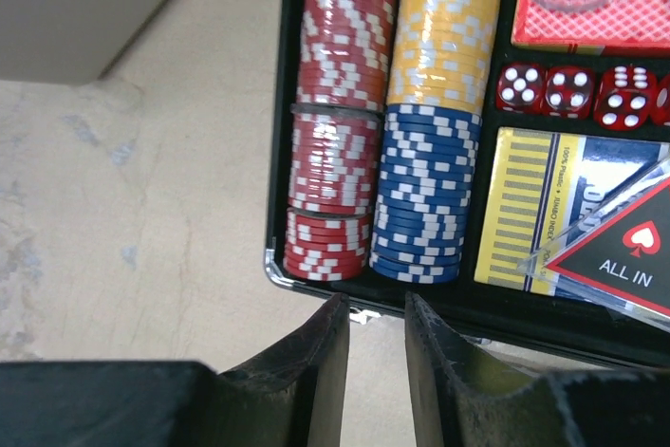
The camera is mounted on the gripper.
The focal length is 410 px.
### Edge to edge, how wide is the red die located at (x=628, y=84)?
Looks like 19 mm.

